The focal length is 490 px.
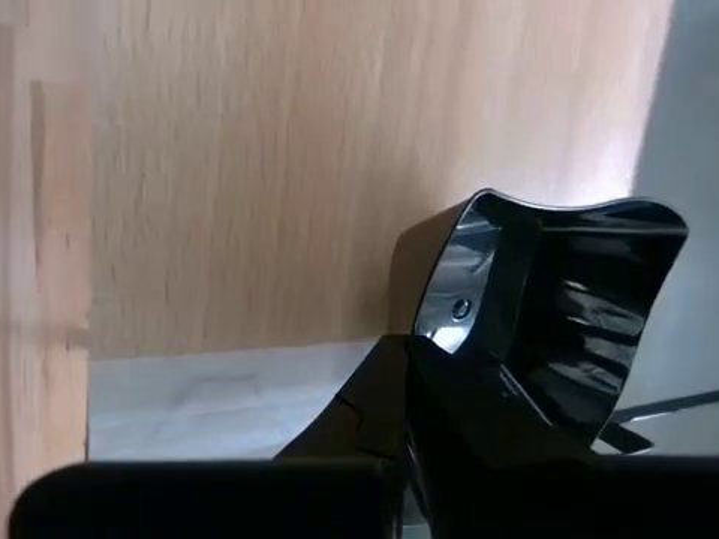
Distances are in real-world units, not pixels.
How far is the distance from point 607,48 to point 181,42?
0.149m

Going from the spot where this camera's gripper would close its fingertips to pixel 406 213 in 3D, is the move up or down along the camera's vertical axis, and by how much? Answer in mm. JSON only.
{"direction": "up", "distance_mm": 37}

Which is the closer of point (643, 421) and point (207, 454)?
point (207, 454)

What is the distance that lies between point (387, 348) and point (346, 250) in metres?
0.060

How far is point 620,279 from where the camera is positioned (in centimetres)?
13.2

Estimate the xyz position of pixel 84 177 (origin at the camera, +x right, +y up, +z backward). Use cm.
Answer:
(-13.5, 4.5, -23.7)

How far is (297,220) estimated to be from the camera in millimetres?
142

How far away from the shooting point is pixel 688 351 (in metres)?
2.181

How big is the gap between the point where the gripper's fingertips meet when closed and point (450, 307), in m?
0.034

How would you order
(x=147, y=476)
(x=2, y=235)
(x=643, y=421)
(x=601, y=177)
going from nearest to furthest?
1. (x=147, y=476)
2. (x=601, y=177)
3. (x=2, y=235)
4. (x=643, y=421)

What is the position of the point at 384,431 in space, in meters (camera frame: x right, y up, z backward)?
(0.003, -0.021, -0.064)

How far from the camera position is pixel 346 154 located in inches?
5.63

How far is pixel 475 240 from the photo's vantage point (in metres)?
0.137

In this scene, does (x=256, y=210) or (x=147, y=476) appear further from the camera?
(x=256, y=210)

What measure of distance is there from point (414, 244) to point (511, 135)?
2.16 inches

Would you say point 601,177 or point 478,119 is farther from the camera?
point 601,177

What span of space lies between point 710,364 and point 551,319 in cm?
274.3

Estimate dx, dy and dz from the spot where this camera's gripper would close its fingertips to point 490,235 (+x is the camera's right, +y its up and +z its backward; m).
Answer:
(0.026, 0.028, -0.029)

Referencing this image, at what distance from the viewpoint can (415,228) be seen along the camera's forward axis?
0.509ft

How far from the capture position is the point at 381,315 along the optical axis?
0.162 meters

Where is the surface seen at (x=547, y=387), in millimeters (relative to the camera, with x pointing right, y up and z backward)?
(55, -34, -140)

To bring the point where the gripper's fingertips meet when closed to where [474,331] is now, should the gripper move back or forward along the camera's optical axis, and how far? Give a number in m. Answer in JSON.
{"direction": "forward", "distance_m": 0.034}

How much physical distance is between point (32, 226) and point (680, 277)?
2.335 m

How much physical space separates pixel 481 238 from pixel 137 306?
9.6 cm

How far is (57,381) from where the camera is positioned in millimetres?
254

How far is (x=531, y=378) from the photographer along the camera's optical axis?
14.3cm

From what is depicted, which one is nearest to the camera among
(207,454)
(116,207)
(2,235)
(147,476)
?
(147,476)
